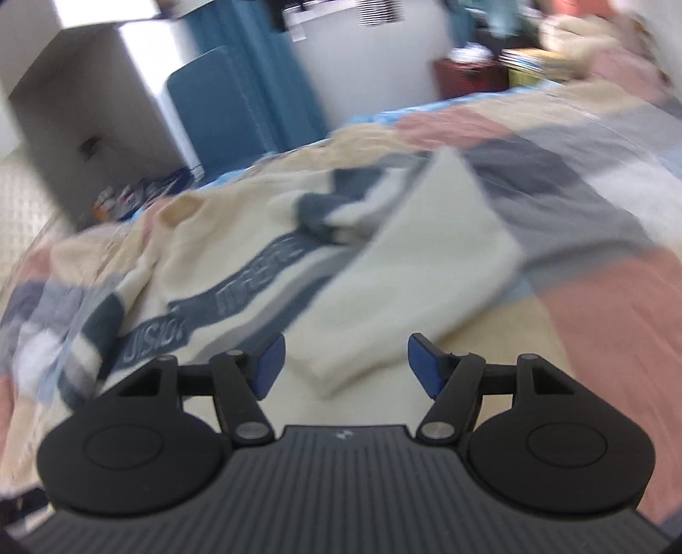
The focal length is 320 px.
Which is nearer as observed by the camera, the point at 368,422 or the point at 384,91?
the point at 368,422

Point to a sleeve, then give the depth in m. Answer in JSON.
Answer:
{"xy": [321, 213], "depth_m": 0.380}

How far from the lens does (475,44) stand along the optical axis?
4.850 feet

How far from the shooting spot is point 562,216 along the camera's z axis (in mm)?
307

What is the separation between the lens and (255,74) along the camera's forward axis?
5.673ft

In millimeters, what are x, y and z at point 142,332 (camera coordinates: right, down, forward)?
(-308, 102, 401)

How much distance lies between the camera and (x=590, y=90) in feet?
1.63

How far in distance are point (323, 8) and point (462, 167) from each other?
2.02 meters

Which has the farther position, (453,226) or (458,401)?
(453,226)

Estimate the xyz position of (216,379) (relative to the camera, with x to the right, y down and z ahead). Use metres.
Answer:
(-0.035, 0.031, 0.077)

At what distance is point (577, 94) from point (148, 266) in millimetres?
971

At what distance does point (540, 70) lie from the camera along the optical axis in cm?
101.7

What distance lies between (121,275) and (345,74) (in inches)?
76.66

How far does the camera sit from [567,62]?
0.97 m

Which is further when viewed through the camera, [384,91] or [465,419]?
[384,91]

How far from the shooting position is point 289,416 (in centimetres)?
24.7

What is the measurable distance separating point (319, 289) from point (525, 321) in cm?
19.9

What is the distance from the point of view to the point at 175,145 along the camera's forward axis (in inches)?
48.59
